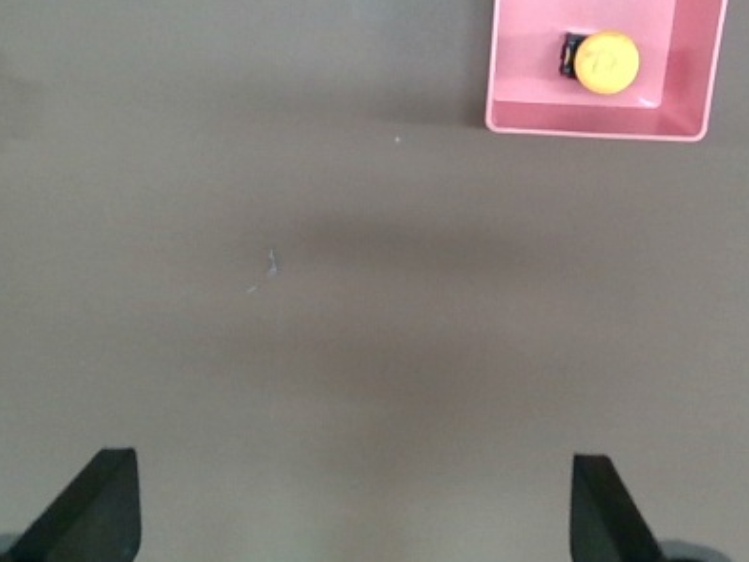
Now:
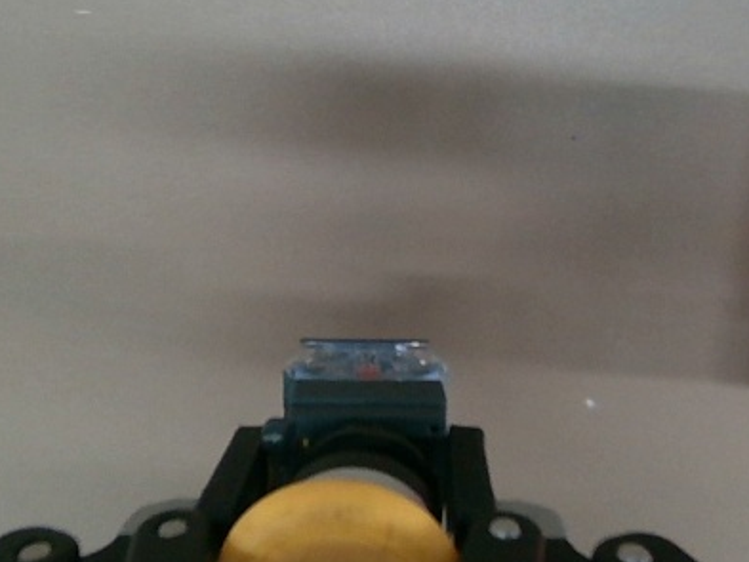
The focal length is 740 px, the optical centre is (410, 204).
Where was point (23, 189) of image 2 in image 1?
[96, 24]
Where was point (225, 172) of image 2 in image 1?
[201, 13]
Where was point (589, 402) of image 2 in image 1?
[397, 139]
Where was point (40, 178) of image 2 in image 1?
[105, 18]
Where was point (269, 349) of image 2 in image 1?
[226, 110]
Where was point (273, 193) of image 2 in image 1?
[226, 24]
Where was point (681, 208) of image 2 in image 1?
[434, 28]
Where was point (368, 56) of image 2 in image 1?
out of view
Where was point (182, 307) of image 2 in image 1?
[179, 88]
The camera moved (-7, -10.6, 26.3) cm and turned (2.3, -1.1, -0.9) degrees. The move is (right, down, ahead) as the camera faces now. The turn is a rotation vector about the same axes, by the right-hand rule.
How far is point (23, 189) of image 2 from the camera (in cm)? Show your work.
Match in image 1: (96, 24)
Lens distortion: small
With the camera's turn undone = (96, 24) rotated by (-2.3, 1.1, 0.9) degrees = (118, 52)
Parallax in y = 52 − 189 = -137 px
Pixels from centre = 52 − 204 = -152 px
Depth = (focal length × move down − pixels from centre × move ahead) / parallax = (740 × (-10.6) − (-152) × 26.3) / (-137) = (-7844 − (-3997.6)) / (-137) = -3846.4 / (-137) = 28.1 cm
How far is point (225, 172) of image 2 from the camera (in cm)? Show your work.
Match in image 1: (201, 13)
Lens distortion: small
With the camera's turn undone = (201, 13) rotated by (-2.3, 1.1, 0.9) degrees = (221, 42)
Parallax in y = 42 − 172 = -130 px
Pixels from centre = 42 − 204 = -162 px
Depth = (focal length × move down − pixels from centre × move ahead) / parallax = (740 × (-10.6) − (-162) × 26.3) / (-130) = (-7844 − (-4260.6)) / (-130) = -3583.4 / (-130) = 27.6 cm
